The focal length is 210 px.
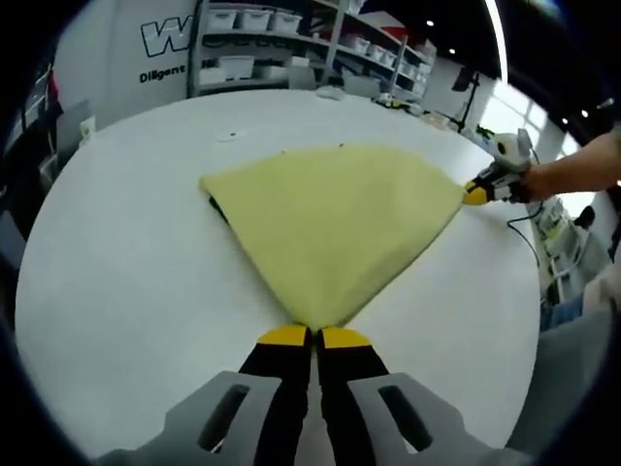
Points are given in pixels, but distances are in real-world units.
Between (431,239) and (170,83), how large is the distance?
2630 mm

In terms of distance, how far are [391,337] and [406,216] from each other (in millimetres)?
138

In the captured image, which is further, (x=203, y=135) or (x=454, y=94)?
(x=454, y=94)

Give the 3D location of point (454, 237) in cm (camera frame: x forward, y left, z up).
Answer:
(22.9, -18.7, -0.7)

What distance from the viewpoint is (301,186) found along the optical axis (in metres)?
0.218

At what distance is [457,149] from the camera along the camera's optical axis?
2.330 feet

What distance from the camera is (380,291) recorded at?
156 millimetres

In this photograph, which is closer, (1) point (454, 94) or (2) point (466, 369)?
(2) point (466, 369)

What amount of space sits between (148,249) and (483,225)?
46.6cm

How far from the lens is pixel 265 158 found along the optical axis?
263mm

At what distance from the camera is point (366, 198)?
0.729 feet

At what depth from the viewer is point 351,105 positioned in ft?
2.550

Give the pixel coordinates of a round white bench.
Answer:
(127,282)

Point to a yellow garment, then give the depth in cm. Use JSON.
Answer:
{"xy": [335, 228], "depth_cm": 18.1}

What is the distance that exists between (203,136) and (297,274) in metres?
0.335

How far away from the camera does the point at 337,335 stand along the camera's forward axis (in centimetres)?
9.4

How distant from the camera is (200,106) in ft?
1.643

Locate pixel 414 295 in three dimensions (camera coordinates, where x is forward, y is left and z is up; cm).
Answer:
(15.9, -8.7, -5.5)

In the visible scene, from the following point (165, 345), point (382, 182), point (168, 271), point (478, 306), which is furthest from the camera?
point (382, 182)
